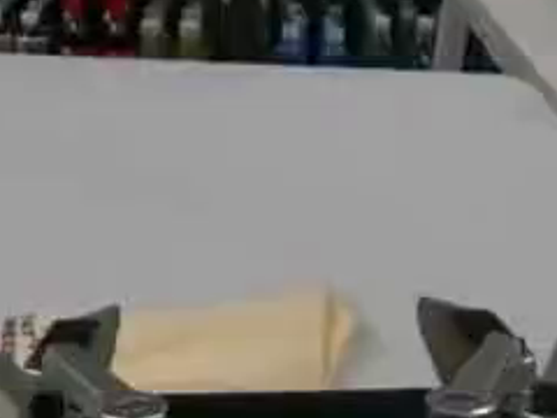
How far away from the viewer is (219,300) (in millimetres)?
365

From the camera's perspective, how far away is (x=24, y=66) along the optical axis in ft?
1.94

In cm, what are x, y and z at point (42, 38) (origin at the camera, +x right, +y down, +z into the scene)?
(-43.1, -31.1, 137.4)

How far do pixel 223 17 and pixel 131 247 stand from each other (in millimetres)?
973

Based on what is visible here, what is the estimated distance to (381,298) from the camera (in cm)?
37.6

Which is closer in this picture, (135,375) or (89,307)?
(135,375)

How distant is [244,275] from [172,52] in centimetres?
110.4

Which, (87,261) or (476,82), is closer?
(87,261)

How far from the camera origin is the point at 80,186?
0.45m

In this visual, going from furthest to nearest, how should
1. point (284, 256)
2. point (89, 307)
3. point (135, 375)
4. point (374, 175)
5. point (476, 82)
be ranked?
1. point (476, 82)
2. point (374, 175)
3. point (284, 256)
4. point (89, 307)
5. point (135, 375)

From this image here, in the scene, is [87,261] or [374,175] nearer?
[87,261]

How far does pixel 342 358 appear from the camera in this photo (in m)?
0.34

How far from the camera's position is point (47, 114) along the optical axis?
1.713ft

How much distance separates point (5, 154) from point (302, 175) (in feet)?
0.61

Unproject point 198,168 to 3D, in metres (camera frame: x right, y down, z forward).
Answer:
(-0.050, -0.025, 0.474)

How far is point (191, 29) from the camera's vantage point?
1.39 m

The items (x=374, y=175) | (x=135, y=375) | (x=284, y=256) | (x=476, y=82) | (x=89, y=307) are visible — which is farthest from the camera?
(x=476, y=82)

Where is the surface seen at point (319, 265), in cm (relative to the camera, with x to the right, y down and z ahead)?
(2.0, 2.8, 39.6)

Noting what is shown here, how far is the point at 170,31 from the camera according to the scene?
1.41 meters

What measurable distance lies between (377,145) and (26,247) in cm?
24.0

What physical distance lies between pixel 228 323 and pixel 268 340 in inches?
0.79

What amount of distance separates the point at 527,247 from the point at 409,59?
3.454 feet

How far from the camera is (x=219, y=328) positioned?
0.35 metres
